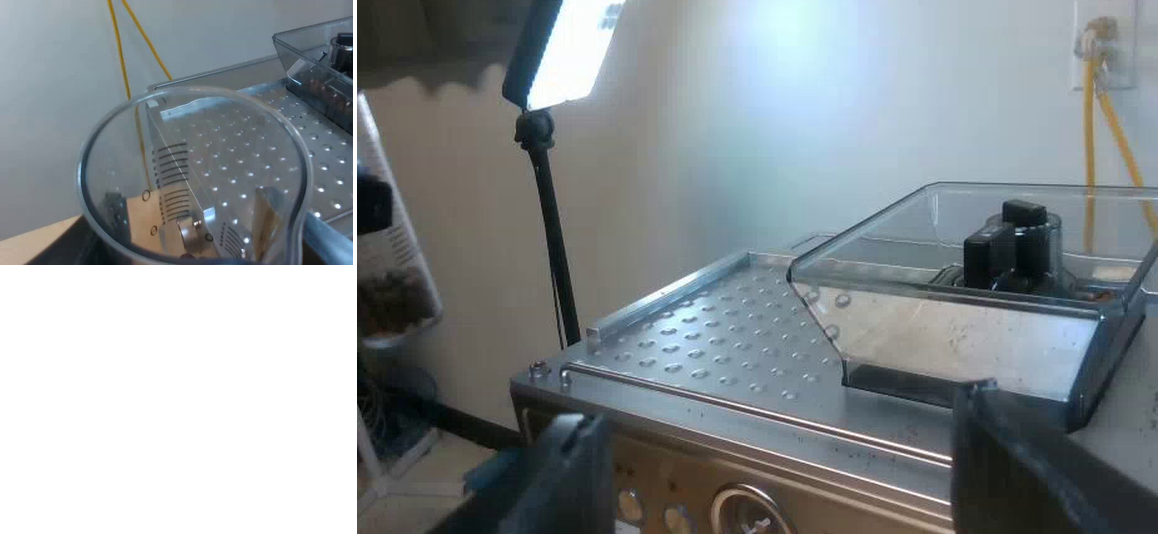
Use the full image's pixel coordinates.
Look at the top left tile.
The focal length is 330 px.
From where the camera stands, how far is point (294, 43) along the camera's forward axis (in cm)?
36.4

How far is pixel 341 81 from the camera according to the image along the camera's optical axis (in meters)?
0.302

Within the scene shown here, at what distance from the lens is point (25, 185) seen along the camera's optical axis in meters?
1.112

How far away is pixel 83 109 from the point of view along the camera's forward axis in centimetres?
104.5

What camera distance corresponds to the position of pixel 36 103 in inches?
38.81

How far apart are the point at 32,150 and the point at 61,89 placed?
0.226 meters

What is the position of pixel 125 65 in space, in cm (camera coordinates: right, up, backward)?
(-16.6, 23.1, -101.6)

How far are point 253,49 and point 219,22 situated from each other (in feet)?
0.566

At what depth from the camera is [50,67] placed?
0.949 meters

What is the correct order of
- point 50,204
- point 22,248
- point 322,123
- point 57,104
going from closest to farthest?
point 322,123, point 22,248, point 57,104, point 50,204

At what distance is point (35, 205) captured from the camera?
117.0 cm

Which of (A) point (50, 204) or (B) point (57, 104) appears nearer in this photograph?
(B) point (57, 104)

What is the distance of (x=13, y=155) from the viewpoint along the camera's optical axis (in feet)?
3.432

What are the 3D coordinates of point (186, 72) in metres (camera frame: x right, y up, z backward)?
(0.017, 0.228, -1.115)

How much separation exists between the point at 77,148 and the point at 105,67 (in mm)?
292

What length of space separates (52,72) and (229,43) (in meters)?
0.568

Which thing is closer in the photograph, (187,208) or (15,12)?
(187,208)
